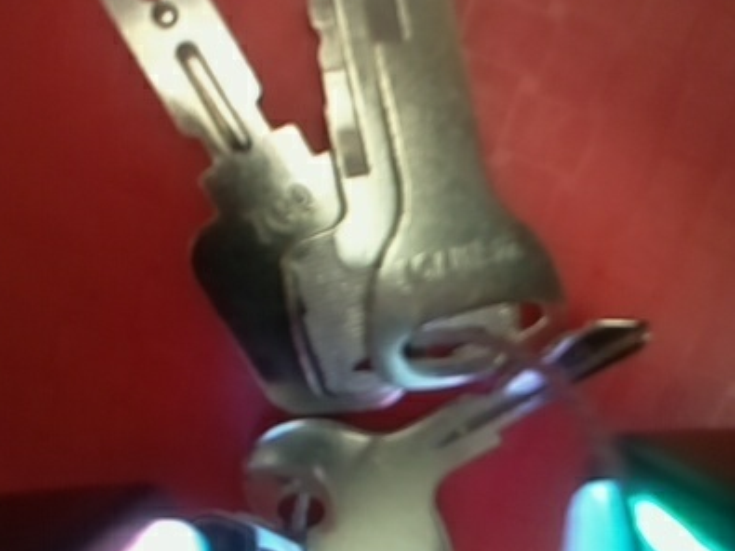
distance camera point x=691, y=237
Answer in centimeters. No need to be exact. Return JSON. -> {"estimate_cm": 7}
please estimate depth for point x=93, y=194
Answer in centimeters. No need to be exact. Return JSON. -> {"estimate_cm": 6}
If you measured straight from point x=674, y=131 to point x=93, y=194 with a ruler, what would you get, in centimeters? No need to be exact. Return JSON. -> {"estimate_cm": 6}
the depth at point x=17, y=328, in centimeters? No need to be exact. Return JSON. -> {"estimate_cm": 7}
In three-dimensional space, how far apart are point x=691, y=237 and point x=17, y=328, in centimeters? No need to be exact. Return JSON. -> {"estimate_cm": 8}
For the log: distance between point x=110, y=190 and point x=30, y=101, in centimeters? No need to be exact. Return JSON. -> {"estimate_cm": 1}
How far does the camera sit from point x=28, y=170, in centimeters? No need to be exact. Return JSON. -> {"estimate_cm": 6}
